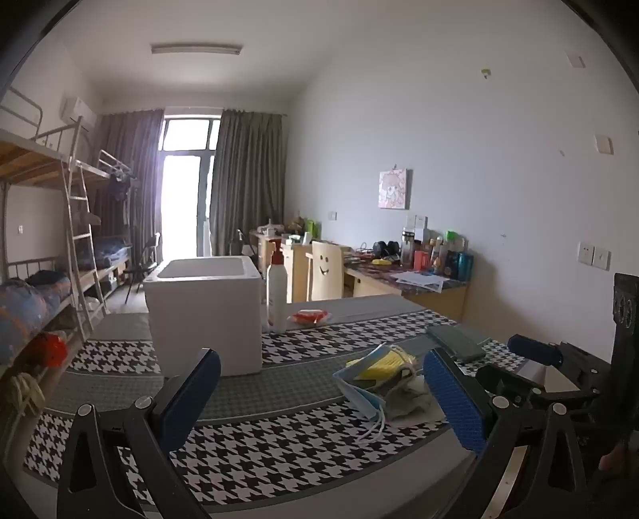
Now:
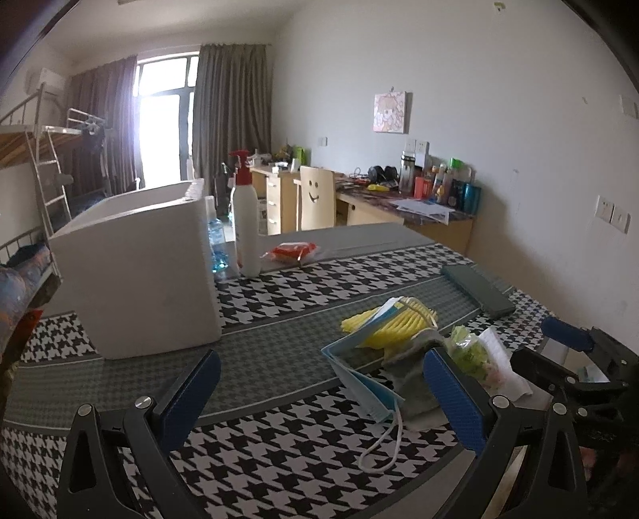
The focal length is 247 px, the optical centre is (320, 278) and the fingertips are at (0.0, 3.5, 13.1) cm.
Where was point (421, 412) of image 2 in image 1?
[399, 415]
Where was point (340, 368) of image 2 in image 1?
[345, 386]
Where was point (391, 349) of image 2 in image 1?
[380, 379]
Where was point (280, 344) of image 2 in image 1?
[303, 376]
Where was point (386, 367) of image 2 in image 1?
[376, 390]
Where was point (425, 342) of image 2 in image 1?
[399, 370]
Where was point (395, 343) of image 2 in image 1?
[383, 376]
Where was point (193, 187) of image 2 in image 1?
[246, 264]
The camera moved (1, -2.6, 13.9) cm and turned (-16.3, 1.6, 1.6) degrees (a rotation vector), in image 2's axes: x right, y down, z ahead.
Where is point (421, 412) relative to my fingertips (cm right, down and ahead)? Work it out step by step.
In image 1: (399, 415)
Lens distortion: too large to triangulate
Depth ≈ 18.7 cm
Right of the camera ≈ 9.1 cm
Down from the camera ≈ 12.2 cm
Offset = (right, down, depth) - fingertips = (9.1, 12.2, 18.7) - (0.0, 3.5, 13.1) = (9.1, 8.7, 5.6) cm
Between the fingers? no
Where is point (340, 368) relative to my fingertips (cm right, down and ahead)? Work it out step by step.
In image 1: (345, 386)
Lens distortion: too large to triangulate
Depth ≈ 20.8 cm
Right of the camera ≈ 1.8 cm
Down from the camera ≈ 8.0 cm
Offset = (right, down, depth) - fingertips = (1.8, 8.0, 20.8) - (0.0, 3.5, 13.1) = (1.8, 4.5, 7.7) cm
Between the fingers? no
